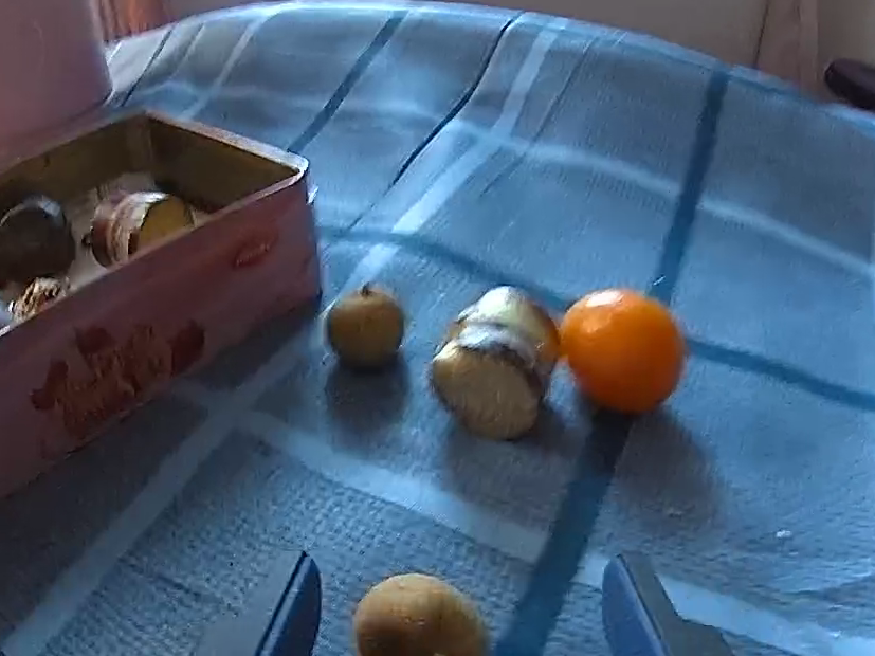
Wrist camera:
foreground pick, the brown fruit located at [423, 644] vs the orange located at [622, 343]: brown fruit
width of the orange located at [622, 343] in scene (centimeters): 3
